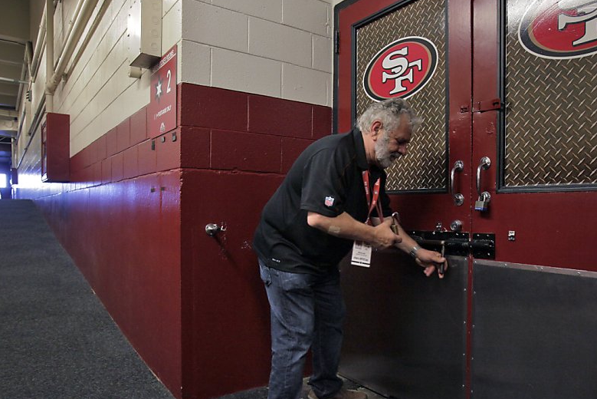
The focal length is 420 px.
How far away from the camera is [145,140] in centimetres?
248

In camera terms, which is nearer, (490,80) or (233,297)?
(490,80)

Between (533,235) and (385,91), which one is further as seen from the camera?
(385,91)

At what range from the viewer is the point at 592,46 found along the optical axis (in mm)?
1378

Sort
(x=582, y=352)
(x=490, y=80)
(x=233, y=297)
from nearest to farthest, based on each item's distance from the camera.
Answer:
(x=582, y=352), (x=490, y=80), (x=233, y=297)

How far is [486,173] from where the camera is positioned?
1653mm

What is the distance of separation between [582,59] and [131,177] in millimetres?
2459

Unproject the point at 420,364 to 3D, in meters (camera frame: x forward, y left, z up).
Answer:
(1.88, -0.56, -0.76)

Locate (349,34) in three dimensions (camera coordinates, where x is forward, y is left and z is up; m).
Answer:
(2.39, -0.29, 0.92)

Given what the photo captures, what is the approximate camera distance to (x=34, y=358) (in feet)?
8.33

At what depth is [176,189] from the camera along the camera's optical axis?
6.78 feet

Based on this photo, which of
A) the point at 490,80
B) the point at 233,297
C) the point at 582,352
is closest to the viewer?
the point at 582,352

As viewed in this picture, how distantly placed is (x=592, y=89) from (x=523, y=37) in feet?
1.11

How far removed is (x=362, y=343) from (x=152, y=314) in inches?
45.5

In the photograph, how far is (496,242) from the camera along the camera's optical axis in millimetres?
1599

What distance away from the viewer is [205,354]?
2.09 m

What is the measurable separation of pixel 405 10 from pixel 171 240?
1.60 m

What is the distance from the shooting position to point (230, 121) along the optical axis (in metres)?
2.18

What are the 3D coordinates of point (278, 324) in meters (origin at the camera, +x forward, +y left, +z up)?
(1.74, 0.08, -0.52)

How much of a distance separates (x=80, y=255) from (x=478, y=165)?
3.89 meters

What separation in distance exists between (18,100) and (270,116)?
13.5m

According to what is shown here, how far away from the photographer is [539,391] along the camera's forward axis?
1.44m
